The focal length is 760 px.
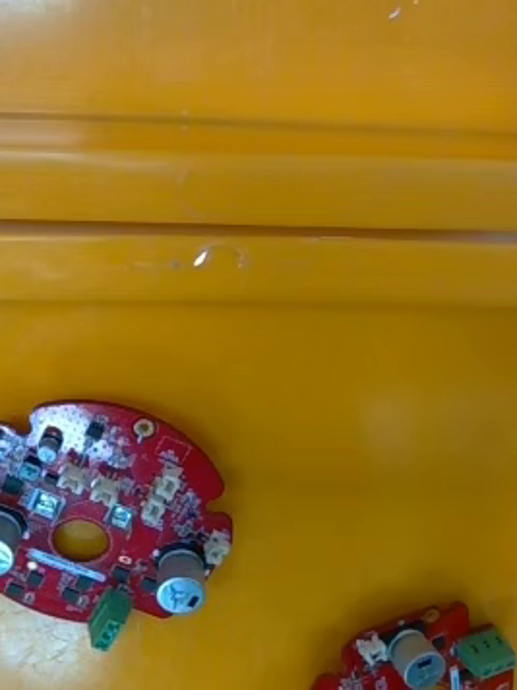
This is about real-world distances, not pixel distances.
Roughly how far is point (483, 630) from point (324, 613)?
6.3 centimetres

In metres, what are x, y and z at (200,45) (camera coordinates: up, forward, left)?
(0.082, 0.218, 0.016)

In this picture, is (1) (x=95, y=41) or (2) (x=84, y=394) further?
(2) (x=84, y=394)

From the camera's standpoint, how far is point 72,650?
10.48 inches

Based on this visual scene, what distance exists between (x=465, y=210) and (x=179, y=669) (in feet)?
0.644

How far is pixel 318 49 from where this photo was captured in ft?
0.735

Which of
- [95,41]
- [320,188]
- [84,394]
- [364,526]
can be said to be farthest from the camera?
[364,526]

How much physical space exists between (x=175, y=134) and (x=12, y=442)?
0.104 meters

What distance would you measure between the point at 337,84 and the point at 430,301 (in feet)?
0.260

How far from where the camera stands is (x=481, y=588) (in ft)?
0.945

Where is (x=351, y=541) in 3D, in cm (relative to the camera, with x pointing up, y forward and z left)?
(-7.1, 27.2, -3.3)

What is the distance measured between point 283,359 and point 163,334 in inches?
1.56

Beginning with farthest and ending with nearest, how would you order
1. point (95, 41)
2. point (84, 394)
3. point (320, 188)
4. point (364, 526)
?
1. point (364, 526)
2. point (84, 394)
3. point (95, 41)
4. point (320, 188)

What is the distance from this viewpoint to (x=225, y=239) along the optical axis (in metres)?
0.170

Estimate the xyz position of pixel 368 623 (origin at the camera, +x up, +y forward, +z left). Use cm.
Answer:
(-10.5, 28.4, -4.2)

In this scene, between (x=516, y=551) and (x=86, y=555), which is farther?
(x=516, y=551)

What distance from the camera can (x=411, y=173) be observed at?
0.567 ft

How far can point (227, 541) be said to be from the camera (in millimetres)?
252

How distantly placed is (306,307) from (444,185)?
0.077 meters

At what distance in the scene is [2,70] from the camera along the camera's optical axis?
0.691 ft

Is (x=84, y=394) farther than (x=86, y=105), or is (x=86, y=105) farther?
(x=84, y=394)

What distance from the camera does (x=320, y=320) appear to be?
24.6 cm

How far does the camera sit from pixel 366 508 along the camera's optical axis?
0.269 m
